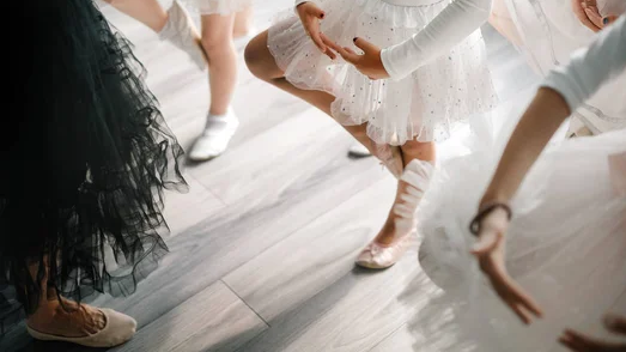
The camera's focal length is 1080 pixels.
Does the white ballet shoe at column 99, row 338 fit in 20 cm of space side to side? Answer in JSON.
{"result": true}
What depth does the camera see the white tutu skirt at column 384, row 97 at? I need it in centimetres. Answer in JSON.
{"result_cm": 213.6}
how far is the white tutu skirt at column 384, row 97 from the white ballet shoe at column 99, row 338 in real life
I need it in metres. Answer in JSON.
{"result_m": 0.770}
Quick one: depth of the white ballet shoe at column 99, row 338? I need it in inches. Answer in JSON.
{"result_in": 87.5}
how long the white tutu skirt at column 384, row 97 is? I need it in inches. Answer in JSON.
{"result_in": 18.2}
